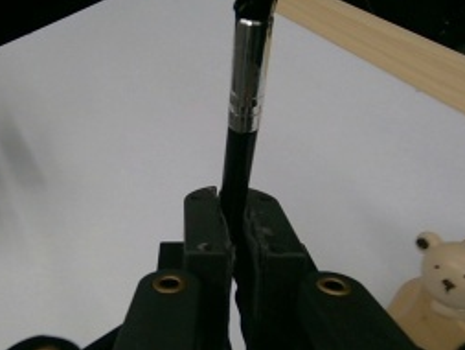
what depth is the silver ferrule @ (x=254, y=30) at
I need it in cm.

Estimated at 6.9 centimetres.

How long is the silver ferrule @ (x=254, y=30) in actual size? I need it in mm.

around 22 millimetres

